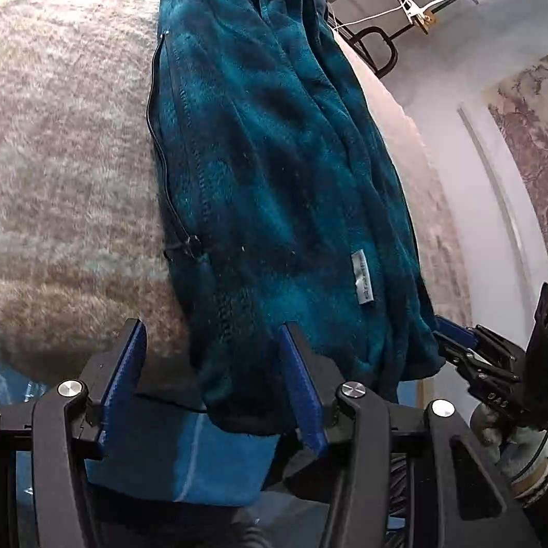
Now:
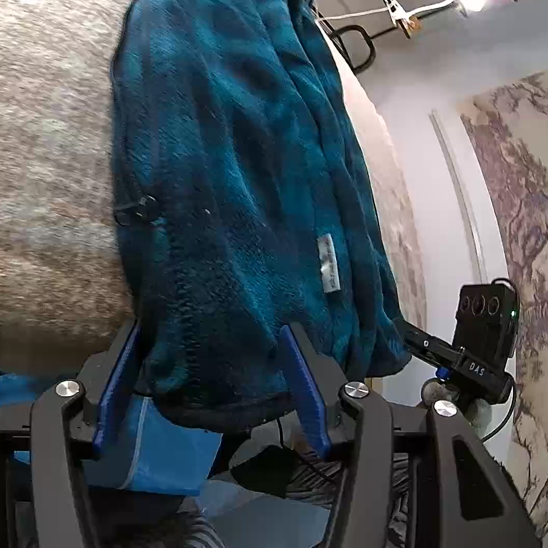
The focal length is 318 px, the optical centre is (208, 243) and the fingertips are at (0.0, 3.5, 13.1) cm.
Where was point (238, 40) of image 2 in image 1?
[262, 73]
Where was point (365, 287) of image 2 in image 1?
[397, 296]
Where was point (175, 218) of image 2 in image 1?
[217, 255]
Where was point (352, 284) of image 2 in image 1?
[385, 294]
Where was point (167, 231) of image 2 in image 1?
[211, 266]
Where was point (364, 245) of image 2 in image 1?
[394, 257]
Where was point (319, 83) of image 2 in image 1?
[342, 104]
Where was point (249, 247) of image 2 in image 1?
[284, 273]
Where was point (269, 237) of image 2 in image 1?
[303, 261]
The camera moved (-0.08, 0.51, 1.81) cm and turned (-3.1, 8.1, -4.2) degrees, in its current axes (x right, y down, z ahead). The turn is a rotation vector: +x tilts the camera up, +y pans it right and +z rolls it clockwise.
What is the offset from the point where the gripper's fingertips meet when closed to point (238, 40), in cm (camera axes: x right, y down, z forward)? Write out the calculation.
Match in image 1: (262, 73)
Lens distortion: too large to triangulate
Depth: about 18.0 cm
Right of the camera: about 2.0 cm
Down from the camera: about -13.5 cm
Offset = (right, down, depth) - fingertips = (2.0, -13.5, 18.0) - (0.0, 3.5, 13.1) = (2.0, -17.0, 4.9) cm
Between the fingers? no
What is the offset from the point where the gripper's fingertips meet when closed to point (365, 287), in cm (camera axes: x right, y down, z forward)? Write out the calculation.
Match in image 1: (397, 296)
Lens distortion: too large to triangulate
Depth: about 17.3 cm
Right of the camera: about 9.4 cm
Down from the camera: about 2.6 cm
Offset = (right, down, depth) - fingertips = (9.4, 2.6, 17.3) - (0.0, 3.5, 13.1) = (9.4, -0.9, 4.2) cm
Between the fingers? no
